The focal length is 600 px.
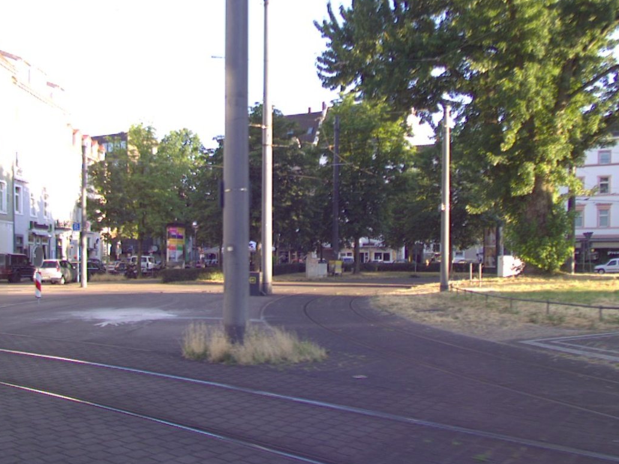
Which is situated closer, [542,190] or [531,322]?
[531,322]

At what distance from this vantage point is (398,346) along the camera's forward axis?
11.4 metres

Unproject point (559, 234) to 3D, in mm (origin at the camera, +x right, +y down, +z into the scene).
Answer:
(11444, 140, 28837)

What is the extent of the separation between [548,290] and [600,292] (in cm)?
180

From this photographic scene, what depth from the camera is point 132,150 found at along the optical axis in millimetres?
43999

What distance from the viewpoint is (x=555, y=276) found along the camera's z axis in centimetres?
2906

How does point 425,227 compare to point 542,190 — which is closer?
point 542,190

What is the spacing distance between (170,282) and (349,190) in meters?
15.3

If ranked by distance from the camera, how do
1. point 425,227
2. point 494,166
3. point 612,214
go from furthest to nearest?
point 612,214, point 425,227, point 494,166

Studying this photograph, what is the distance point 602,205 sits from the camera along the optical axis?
74551 mm

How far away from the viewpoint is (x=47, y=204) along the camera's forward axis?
56616mm

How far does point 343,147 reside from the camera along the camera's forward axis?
154 feet

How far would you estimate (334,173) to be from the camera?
4329 cm

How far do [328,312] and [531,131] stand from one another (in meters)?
15.0

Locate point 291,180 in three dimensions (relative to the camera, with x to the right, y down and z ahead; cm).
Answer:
(-121, -315, 3786)

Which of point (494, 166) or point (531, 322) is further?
point (494, 166)

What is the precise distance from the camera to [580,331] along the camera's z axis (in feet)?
39.9

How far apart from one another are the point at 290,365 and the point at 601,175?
246 feet

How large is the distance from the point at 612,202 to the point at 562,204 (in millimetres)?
50280

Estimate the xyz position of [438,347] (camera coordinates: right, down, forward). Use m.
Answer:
(2.37, 2.09, 11.30)

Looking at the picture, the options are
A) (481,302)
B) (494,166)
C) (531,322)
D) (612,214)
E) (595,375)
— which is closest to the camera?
(595,375)

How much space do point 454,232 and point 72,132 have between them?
4234 centimetres

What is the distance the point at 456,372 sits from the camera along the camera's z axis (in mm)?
8867
